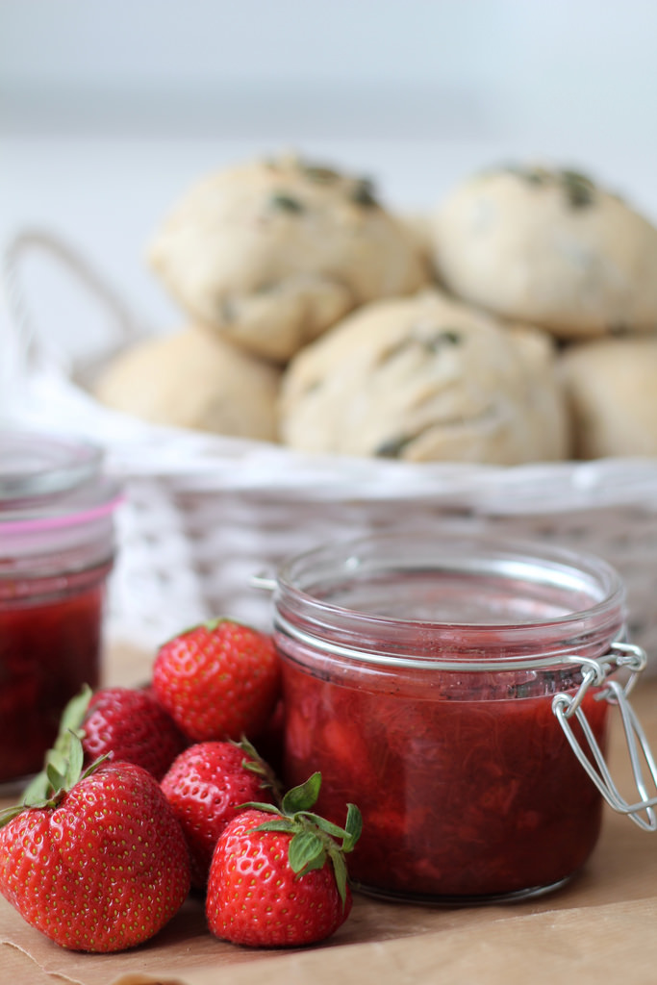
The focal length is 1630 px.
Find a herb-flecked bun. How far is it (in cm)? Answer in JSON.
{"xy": [425, 386], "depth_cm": 53.2}
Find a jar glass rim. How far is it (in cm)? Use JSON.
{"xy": [467, 566], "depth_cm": 46.3}
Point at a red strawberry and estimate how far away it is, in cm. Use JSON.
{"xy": [281, 873], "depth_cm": 36.5}
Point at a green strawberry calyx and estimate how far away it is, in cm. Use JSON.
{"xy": [313, 832], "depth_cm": 37.0}
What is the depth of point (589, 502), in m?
0.507
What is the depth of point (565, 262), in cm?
58.1
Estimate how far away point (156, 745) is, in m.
0.433
